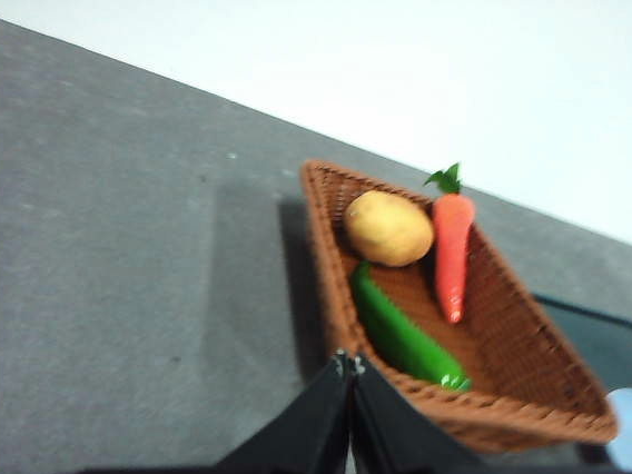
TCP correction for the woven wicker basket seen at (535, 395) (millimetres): right 131 and down 140
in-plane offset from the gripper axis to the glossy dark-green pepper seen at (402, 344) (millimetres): right 34 and down 94
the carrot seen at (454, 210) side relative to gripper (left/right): right
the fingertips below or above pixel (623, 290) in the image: below
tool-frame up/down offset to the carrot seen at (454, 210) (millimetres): down 47
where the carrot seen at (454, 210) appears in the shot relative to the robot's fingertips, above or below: above
